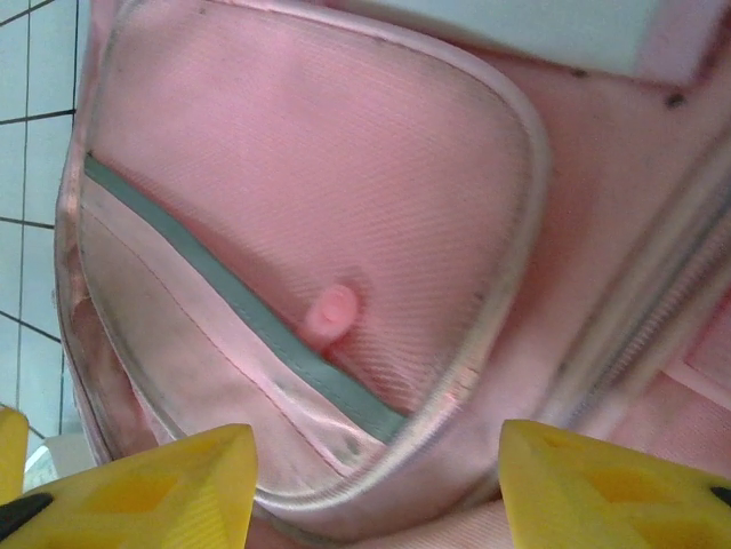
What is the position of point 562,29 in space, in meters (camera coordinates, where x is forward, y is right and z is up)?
(0.106, 0.047, 0.059)

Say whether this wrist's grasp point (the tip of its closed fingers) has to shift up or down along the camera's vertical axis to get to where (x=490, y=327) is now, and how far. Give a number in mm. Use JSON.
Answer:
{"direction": "up", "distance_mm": 23}

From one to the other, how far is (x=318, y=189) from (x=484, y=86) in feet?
0.196

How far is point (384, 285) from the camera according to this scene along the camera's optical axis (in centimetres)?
12.8

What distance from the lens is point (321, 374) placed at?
0.130 metres

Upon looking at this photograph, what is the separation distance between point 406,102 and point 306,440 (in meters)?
0.101

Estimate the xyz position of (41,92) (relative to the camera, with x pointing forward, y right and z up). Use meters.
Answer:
(0.414, -0.300, 0.173)

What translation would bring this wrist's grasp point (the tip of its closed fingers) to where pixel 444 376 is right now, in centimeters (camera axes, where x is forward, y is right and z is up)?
(2.1, 1.8, 1.0)

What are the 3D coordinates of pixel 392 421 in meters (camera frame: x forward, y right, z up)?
(0.118, 0.007, -0.037)

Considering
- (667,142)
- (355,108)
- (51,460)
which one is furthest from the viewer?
(51,460)

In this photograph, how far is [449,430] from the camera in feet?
0.383

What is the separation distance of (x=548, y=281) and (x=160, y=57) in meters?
0.192

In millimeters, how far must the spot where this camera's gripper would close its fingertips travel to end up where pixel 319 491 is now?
47

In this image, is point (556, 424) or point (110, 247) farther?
point (110, 247)

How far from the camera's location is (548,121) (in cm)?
10.8

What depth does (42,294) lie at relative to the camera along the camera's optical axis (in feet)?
1.378

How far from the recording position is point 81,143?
0.764 feet

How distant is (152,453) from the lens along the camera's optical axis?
77 mm

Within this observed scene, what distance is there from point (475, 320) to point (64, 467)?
0.348 m

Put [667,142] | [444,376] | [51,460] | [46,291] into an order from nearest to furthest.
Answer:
[667,142] → [444,376] → [51,460] → [46,291]

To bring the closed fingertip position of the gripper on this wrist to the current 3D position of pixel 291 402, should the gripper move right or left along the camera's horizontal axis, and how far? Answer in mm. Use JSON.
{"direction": "left", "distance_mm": 24}

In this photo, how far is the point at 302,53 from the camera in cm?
15.1

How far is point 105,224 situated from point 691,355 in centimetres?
23.3

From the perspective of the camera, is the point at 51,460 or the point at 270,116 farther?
the point at 51,460

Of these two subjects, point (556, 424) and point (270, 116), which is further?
point (270, 116)

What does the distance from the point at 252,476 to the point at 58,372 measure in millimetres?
404

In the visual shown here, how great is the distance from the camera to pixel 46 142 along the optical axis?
41.1 cm
